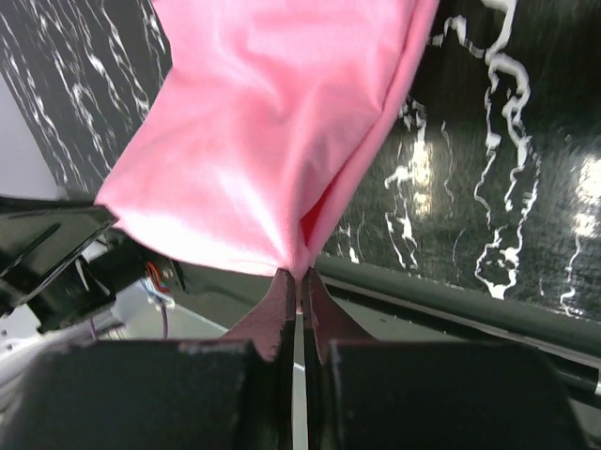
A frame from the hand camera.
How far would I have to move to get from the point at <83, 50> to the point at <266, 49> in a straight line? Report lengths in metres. Looks like 0.294m.
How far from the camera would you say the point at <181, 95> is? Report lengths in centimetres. Roughly 27.1cm from the viewpoint.
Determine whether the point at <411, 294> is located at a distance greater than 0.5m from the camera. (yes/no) no
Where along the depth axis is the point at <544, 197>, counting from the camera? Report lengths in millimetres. About 190mm from the camera.
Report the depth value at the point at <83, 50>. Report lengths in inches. Close to 15.6in.
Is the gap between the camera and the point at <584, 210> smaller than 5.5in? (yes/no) no
